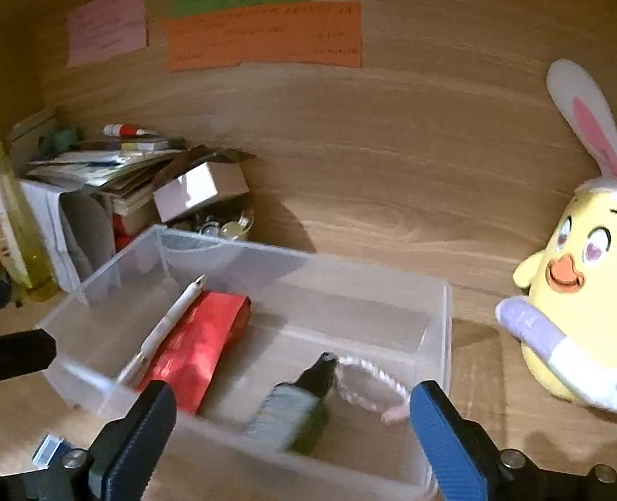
Input: Please identify which of the dark green pump bottle @ <300, 414> and the red packet @ <199, 344> is nearest the camera.
Output: The dark green pump bottle
Input: Does the gap between the lens and the white pen @ <165, 329> exceed 10 cm? Yes or no?
Output: Yes
Input: How far from the camera would you say pixel <195, 205> is?
Output: 32.5 cm
Input: Estimate how far from the lens pixel <295, 428> is.
Output: 17.4 cm
Input: Please tell me the depth of pixel <64, 426> as seen from the camera.
Output: 20.1 cm
Input: is the camera less than 62 cm away from pixel <36, 200>
Yes or no?
Output: Yes
